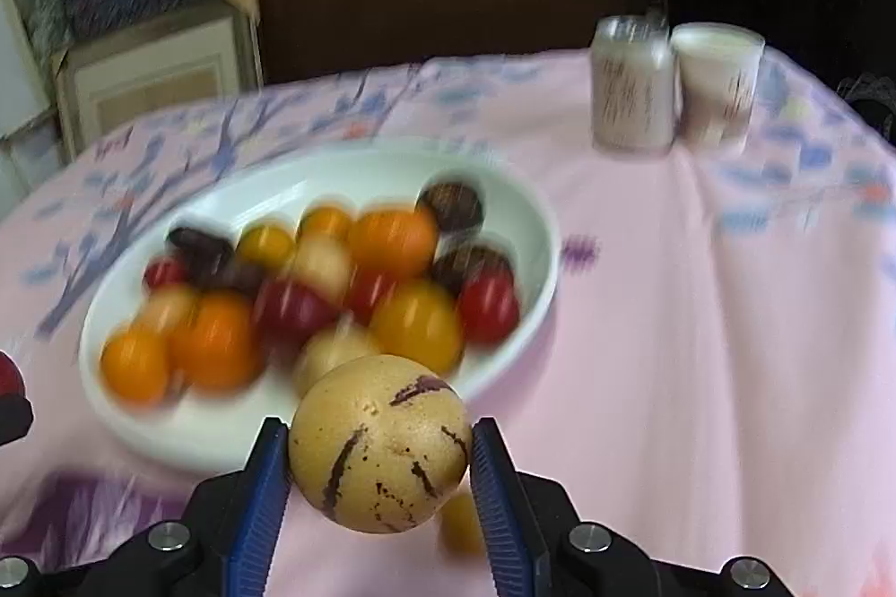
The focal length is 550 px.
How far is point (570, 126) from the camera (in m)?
0.418
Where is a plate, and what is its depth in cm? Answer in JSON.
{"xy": [196, 424], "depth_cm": 24.3}
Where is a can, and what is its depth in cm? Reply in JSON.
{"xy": [635, 68], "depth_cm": 32.7}
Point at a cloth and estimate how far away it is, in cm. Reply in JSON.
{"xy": [779, 359], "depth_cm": 20.1}
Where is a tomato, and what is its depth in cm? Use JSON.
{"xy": [415, 323], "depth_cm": 22.2}
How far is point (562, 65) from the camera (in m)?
0.519
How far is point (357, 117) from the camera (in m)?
0.501
